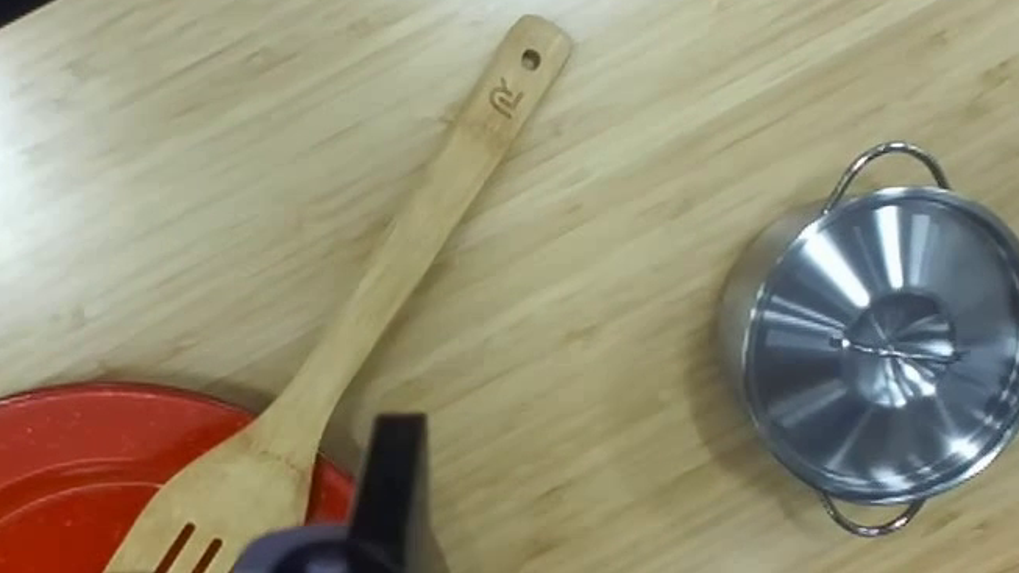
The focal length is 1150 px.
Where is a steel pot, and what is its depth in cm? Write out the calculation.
Pixel: (884, 303)
Edges: (762, 438), (1015, 237)
Size in the image = √((1015 − 762)² + (438 − 237)²) = 323 px
True size ≈ 12.0 cm
Depth = focal length × true size / size in the image = 1150 × 12.0 / 323 = 42.7 cm
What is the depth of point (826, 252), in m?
0.41
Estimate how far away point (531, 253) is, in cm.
45.8
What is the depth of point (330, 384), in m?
0.43
